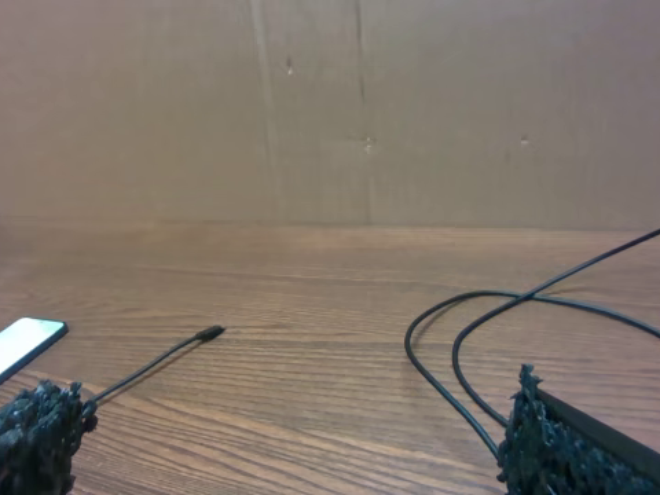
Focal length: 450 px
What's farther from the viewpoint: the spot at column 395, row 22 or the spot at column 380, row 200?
The spot at column 380, row 200

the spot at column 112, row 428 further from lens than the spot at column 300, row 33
No

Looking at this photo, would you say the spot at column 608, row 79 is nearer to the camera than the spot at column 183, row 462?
No

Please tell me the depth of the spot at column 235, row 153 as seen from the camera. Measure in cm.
67.9 centimetres

